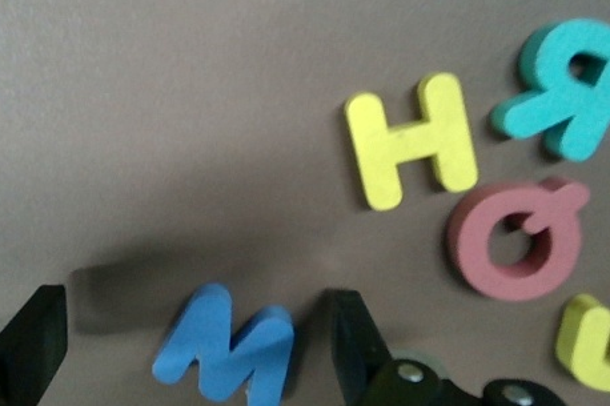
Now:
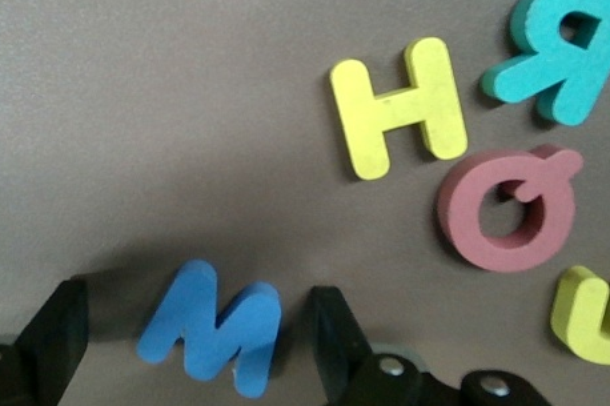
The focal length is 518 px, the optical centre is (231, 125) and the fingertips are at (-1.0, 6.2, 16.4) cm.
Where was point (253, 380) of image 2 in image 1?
[266, 401]
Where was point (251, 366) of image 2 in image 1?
[264, 388]
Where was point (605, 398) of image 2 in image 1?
out of view
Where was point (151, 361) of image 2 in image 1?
[166, 382]
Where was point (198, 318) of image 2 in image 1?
[213, 341]
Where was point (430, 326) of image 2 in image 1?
[439, 349]
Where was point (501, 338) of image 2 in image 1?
[507, 364]
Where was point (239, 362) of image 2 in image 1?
[252, 384]
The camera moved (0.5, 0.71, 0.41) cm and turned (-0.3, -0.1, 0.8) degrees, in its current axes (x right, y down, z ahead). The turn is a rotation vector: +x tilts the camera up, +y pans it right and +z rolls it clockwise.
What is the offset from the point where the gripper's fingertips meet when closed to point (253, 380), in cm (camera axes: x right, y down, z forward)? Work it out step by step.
In image 1: (266, 401)
Lens distortion: small
With the camera's turn undone = (266, 401) rotated by (0.3, 0.1, -0.8) degrees = (271, 397)
Parallax in x = 271 - 253 = 18 px
Pixels from centre = 271 - 231 = 40 px
Depth = (focal length × move right - pixels from centre × move ahead) / parallax = (518 × 0.5 - 40 × 0.41) / 18 = (259 - 16.4) / 18 = 242.6 / 18 = 13.5 cm
Right of the camera = (x - centre x) × depth / focal length = (253 - 231) × 13.5 / 518 = 0.6 cm
Down from the camera = (y - centre y) × depth / focal length = (380 - 125) × 13.5 / 518 = 6.6 cm
Offset = (right, down, depth) - fingertips = (0.6, 6.6, 13.5) - (-1.0, 6.2, 16.4) = (1.6, 0.4, -2.9) cm
Would closing now pinch that exact spot? maybe
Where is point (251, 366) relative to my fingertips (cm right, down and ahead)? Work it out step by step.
In image 1: (264, 388)
Lens distortion: small
With the camera's turn undone = (264, 388) rotated by (0.3, 0.1, -0.8) degrees = (268, 384)
Parallax in y = 384 - 366 = 18 px
Pixels from centre = 384 - 125 = 259 px
Depth = (focal length × move down - pixels from centre × move ahead) / parallax = (518 × 0.71 - 259 × 0.41) / 18 = (367.78 - 106.19) / 18 = 261.59 / 18 = 14.5 cm
Right of the camera = (x - centre x) × depth / focal length = (251 - 231) × 14.5 / 518 = 0.6 cm
Down from the camera = (y - centre y) × depth / focal length = (366 - 125) × 14.5 / 518 = 6.7 cm
Offset = (right, down, depth) - fingertips = (0.6, 6.7, 14.5) - (-1.0, 6.2, 16.4) = (1.6, 0.5, -1.9) cm
Would closing now pinch that exact spot? yes
